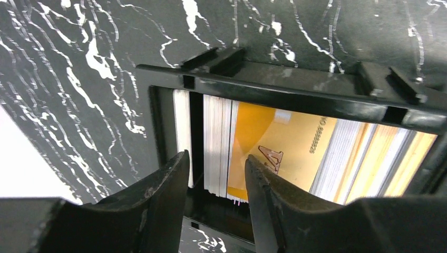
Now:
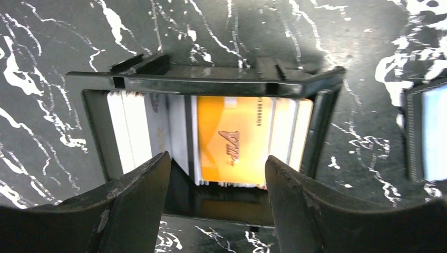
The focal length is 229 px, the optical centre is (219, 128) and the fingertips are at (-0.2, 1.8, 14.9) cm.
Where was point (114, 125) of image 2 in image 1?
[177, 125]
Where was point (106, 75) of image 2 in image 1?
[175, 71]
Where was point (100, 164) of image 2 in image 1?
[157, 155]
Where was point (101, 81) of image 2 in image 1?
[170, 78]
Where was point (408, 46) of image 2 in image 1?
out of view
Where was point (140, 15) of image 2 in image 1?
[219, 1]
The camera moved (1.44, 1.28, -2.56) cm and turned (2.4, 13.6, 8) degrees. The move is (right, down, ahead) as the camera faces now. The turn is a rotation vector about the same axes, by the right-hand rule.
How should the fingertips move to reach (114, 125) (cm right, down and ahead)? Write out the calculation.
In image 1: (177, 125)
Lens distortion: small
With the camera's turn undone = (177, 125) rotated by (-2.4, -13.6, -8) degrees = (118, 145)
Shift in y = 145 − 125 = 20 px
Pixels from centre = 145 − 128 = 17 px
Depth = (focal length × move down − pixels from centre × move ahead) / shift = (229 × 1.28 − 17 × (-2.56)) / 20 = (293.12 − (-43.52)) / 20 = 336.64 / 20 = 16.8 cm
Right of the camera = (x − centre x) × depth / focal length = (114 − 219) × 16.8 / 229 = -7.7 cm
Down from the camera = (y − centre y) × depth / focal length = (125 − 128) × 16.8 / 229 = -0.2 cm
From the fingertips = (right, down, depth) − fingertips = (-7.7, -0.2, 16.8) − (-0.2, 1.8, 14.9) = (-7.5, -2.0, 1.9) cm
Would closing now pinch that exact spot? no
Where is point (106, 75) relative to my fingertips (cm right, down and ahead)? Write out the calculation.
In image 1: (175, 71)
Lens distortion: small, but the parallax is too slight for a reliable depth
Depth by eye ≈ 13.3 cm
Right of the camera = (x − centre x) × depth / focal length = (106 − 219) × 13.3 / 229 = -6.6 cm
Down from the camera = (y − centre y) × depth / focal length = (75 − 128) × 13.3 / 229 = -3.1 cm
From the fingertips = (right, down, depth) − fingertips = (-6.6, -3.1, 13.3) − (-0.2, 1.8, 14.9) = (-6.4, -4.9, -1.6) cm
Would closing now pinch that exact spot? no
